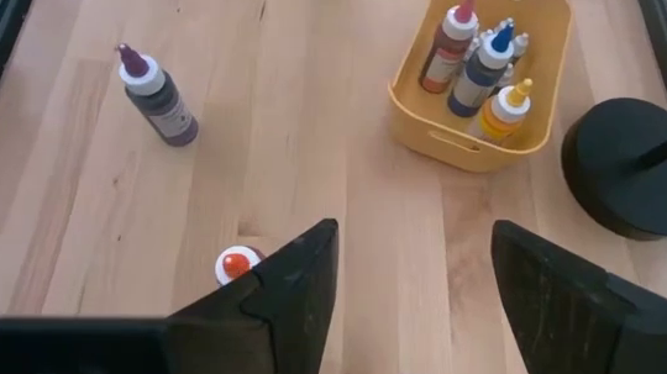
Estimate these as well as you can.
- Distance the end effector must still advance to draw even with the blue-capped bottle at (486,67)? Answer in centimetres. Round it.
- 27 centimetres
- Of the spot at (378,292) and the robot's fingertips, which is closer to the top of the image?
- the robot's fingertips
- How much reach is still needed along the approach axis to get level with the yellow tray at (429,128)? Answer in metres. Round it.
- 0.24 metres
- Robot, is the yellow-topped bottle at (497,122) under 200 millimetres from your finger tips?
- no
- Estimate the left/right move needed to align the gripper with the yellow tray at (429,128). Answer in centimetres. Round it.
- right 3 centimetres
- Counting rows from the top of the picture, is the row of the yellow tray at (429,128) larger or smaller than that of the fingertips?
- smaller
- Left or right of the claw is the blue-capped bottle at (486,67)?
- right
